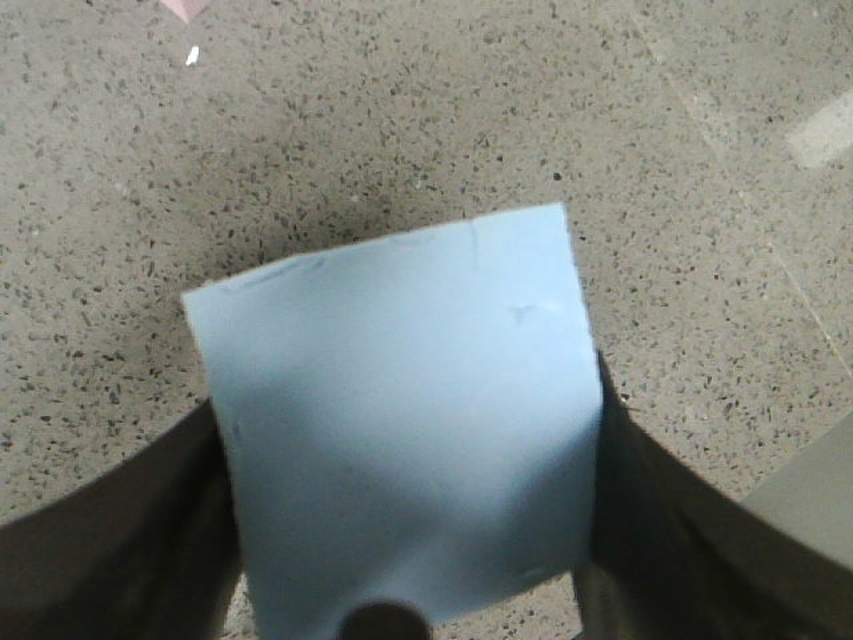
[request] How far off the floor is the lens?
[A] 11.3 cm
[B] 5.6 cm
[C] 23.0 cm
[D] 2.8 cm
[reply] C
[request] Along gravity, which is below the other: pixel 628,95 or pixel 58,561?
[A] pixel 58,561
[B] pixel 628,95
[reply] B
